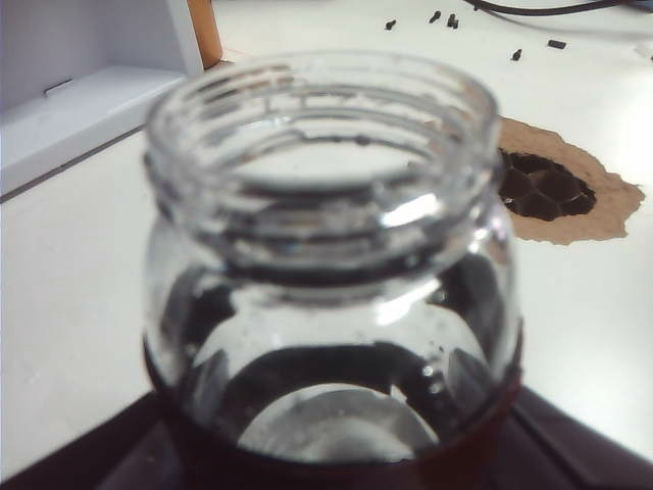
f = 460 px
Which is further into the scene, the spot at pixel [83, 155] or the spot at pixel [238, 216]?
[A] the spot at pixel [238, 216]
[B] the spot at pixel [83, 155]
B
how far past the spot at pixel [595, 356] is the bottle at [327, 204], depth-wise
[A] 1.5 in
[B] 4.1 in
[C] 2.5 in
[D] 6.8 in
C
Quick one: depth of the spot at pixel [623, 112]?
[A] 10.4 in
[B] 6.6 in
A
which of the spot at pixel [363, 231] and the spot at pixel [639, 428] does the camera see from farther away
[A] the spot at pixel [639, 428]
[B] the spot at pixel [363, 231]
B
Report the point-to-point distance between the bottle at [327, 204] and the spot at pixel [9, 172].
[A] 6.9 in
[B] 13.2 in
A
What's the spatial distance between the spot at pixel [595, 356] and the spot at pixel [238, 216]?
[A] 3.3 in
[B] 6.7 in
B
